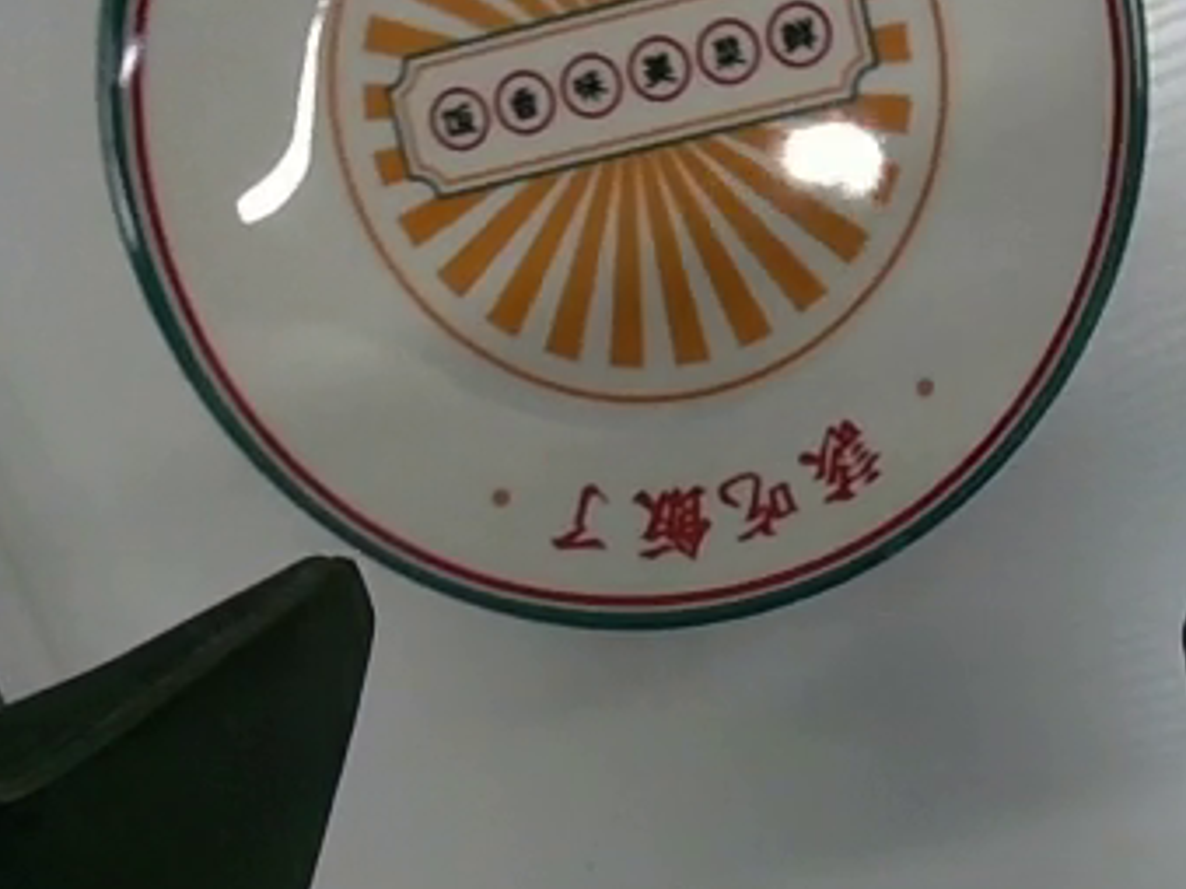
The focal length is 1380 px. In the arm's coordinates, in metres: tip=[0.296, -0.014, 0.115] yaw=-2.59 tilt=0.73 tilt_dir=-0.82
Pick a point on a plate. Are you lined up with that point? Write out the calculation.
Plate: at (631, 64)
Spot straight below the gripper: (882, 416)
Gap right in the image ≈ -0.051 m
Gap up in the image ≈ 0.069 m
Image right, in the arm's axes = (cos(yaw), sin(yaw)) = (cos(-2.59), sin(-2.59)) = (-0.852, -0.524)
Image up, in the arm's axes = (-sin(yaw), cos(yaw)) = (0.524, -0.852)
Move = gap right · image right + gap up · image up = -0.051 · (-0.852, -0.524) + 0.069 · (0.524, -0.852) = (0.080, -0.032) m
Goal = tip + move = (0.296, -0.014) + (0.080, -0.032) = (0.376, -0.046) m
Length of the move = √(0.080² + (-0.032)²) = 0.086 m
Lined up (within 0.02 m)? 0.086 ≥ 0.02, so no
